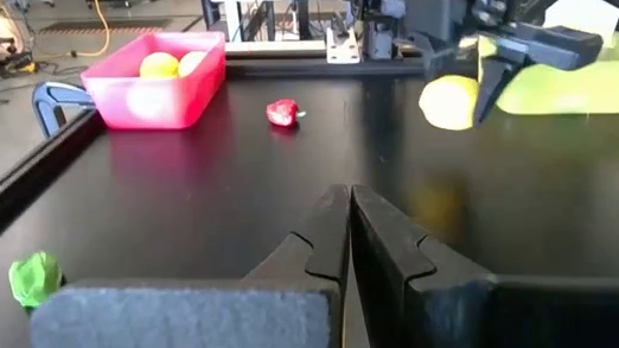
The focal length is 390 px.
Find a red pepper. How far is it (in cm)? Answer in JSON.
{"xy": [281, 109], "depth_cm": 44.9}
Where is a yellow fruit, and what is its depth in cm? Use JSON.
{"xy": [450, 93], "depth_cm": 34.9}
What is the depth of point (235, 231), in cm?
30.6
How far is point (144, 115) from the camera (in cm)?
44.1
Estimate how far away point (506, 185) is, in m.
0.343
